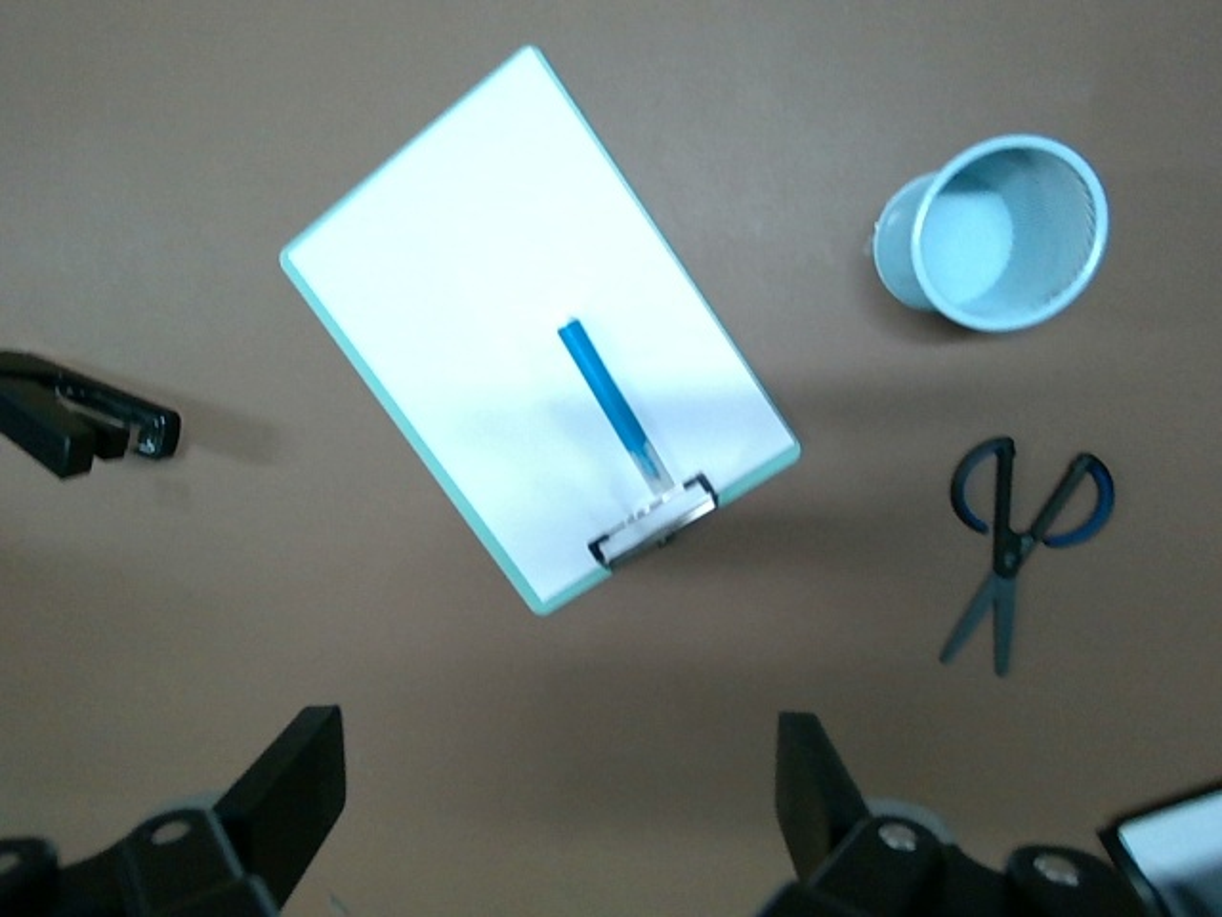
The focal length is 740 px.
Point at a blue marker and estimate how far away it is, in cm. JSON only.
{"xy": [631, 430], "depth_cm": 48.3}
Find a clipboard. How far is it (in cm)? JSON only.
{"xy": [499, 230], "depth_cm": 47.8}
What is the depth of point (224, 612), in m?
0.570
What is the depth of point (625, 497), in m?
0.506
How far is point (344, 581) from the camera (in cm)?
55.1
